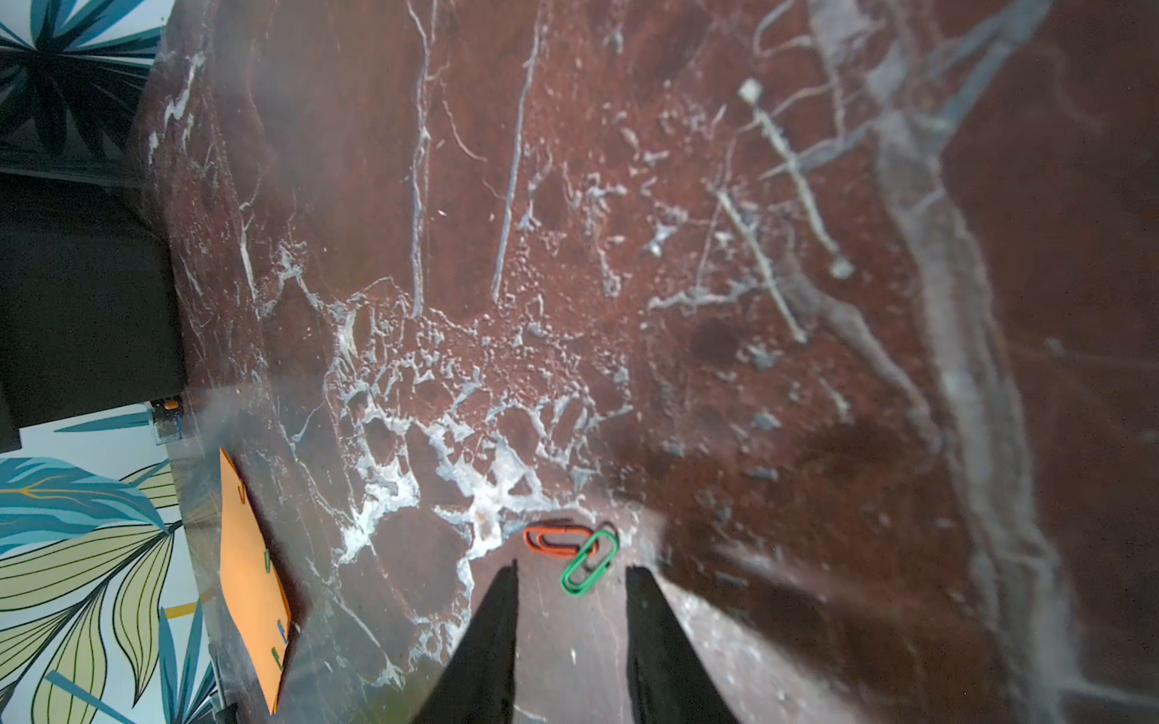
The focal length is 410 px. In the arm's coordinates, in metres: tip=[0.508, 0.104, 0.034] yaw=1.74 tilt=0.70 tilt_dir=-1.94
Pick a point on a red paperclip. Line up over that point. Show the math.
Red paperclip: pixel (550, 538)
Going straight down, the gripper lands at: (610, 551)
Gap right in the image ~ -0.021 m
Gap up in the image ~ -0.004 m
Image right, in the arm's axes = (cos(yaw), sin(yaw)) = (cos(1.74), sin(1.74)) = (-0.168, 0.986)
Image up, in the arm's axes = (-sin(yaw), cos(yaw)) = (-0.986, -0.168)
Move = gap right * image right + gap up * image up = -0.021 * (-0.168, 0.986) + (-0.004) * (-0.986, -0.168) = (0.007, -0.020) m
Target = tip + move = (0.508, 0.104) + (0.007, -0.020) = (0.515, 0.084) m
Length of the move = sqrt(0.007**2 + (-0.020)**2) = 0.021 m
Lined up to begin with (within 0.02 m)? 0.021 >= 0.02, so no
